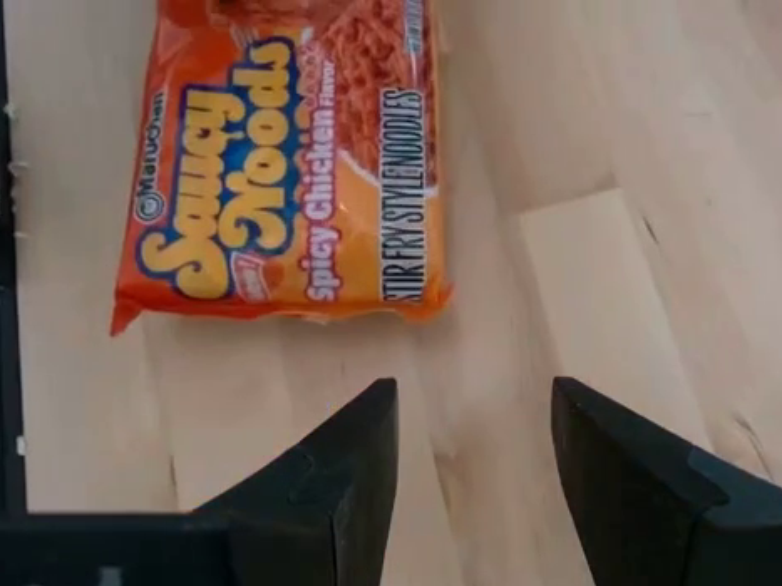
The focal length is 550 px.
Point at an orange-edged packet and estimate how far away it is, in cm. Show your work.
Position in the image: (287, 211)
Opposite edges: (136, 167), (437, 152)
Size in pixels = √((437 - 136)² + (167 - 152)²) = 301 px
Physical size ≈ 10.0 cm
Distance = focal length × physical size / size in pixels = 550 × 10.0 / 301 = 18.3 cm
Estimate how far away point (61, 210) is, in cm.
22.3
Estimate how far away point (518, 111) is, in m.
0.215
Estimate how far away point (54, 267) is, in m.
0.217
